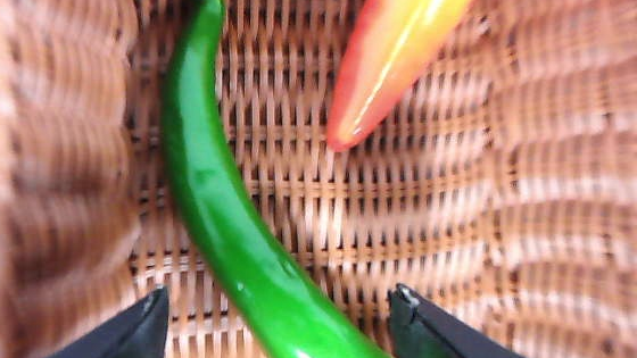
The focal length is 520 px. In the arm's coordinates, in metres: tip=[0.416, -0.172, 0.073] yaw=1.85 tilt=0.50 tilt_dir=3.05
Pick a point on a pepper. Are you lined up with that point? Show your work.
Pepper: at (251, 255)
Where the gripper would land: (267, 296)
Gap right in the image ≈ -0.005 m
Gap up in the image ≈ 0.013 m
Image right, in the arm's axes = (cos(yaw), sin(yaw)) = (cos(1.85), sin(1.85)) = (-0.276, 0.961)
Image up, in the arm's axes = (-sin(yaw), cos(yaw)) = (-0.961, -0.276)
Move = gap right * image right + gap up * image up = -0.005 * (-0.276, 0.961) + 0.013 * (-0.961, -0.276) = (-0.011, -0.008) m
New position = tip + move = (0.416, -0.172) + (-0.011, -0.008) = (0.405, -0.180) m
Length of the move = sqrt((-0.011)^2 + (-0.008)^2) = 0.014 m
Lined up (within 0.02 m)? 0.014 < 0.02, so yes
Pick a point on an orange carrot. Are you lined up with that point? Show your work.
Orange carrot: at (410, 22)
Where the gripper would land: (267, 296)
Gap right in the image ≈ 0.045 m
Gap up in the image ≈ 0.087 m
Image right, in the arm's axes = (cos(yaw), sin(yaw)) = (cos(1.85), sin(1.85)) = (-0.276, 0.961)
Image up, in the arm's axes = (-sin(yaw), cos(yaw)) = (-0.961, -0.276)
Move = gap right * image right + gap up * image up = 0.045 * (-0.276, 0.961) + 0.087 * (-0.961, -0.276) = (-0.096, 0.019) m
New position = tip + move = (0.416, -0.172) + (-0.096, 0.019) = (0.320, -0.153) m
Length of the move = sqrt((-0.096)^2 + 0.019^2) = 0.098 m
Lined up (within 0.02 m)? 0.098 >= 0.02, so no
